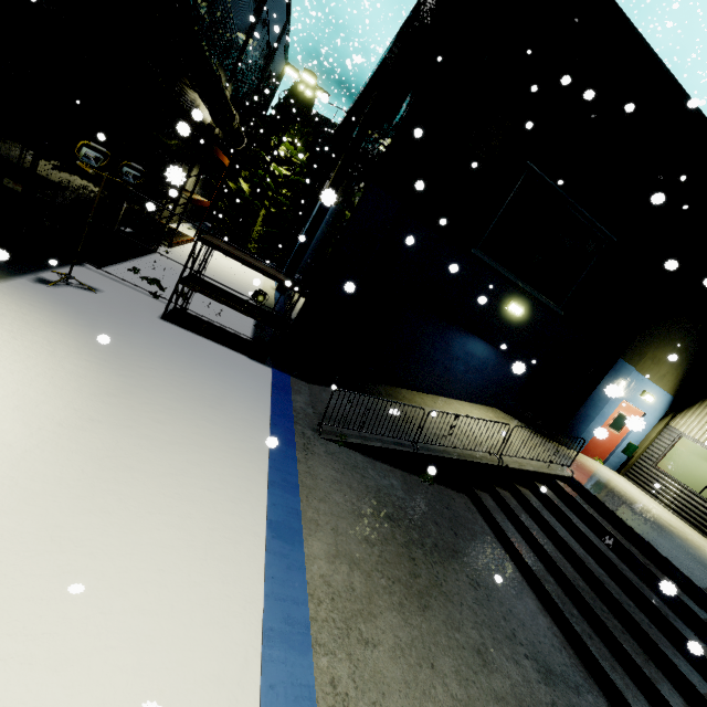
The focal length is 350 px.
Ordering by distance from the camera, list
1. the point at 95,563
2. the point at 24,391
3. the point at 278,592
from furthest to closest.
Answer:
1. the point at 24,391
2. the point at 278,592
3. the point at 95,563

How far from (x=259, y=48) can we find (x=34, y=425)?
2638 cm

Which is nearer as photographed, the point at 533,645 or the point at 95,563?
the point at 95,563

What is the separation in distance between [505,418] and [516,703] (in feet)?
27.2

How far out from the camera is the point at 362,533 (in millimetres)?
5156

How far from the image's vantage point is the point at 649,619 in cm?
586

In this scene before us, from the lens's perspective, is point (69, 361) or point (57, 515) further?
point (69, 361)

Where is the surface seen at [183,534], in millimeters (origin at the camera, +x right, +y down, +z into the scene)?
(-1766, 1881, 3682)

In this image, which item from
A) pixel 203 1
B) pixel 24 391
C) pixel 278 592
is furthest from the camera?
pixel 203 1

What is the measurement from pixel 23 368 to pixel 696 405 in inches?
738

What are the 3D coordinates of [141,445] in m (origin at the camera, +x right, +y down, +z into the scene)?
(-2.66, 1.16, 4.44)

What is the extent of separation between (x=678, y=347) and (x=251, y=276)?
1829 centimetres

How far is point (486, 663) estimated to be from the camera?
4246mm

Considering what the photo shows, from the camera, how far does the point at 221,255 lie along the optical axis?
1945 cm

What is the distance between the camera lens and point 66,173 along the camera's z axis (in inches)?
365

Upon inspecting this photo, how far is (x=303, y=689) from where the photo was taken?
2.98 metres

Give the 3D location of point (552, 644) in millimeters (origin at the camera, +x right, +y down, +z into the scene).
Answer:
(2928, 4275, 5191)

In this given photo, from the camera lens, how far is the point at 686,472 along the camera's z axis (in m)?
12.4

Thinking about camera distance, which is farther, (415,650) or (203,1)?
(203,1)

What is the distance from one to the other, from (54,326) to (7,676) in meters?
5.02

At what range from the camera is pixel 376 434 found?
24.6 ft

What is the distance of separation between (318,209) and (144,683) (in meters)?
17.8

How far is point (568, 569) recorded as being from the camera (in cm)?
652
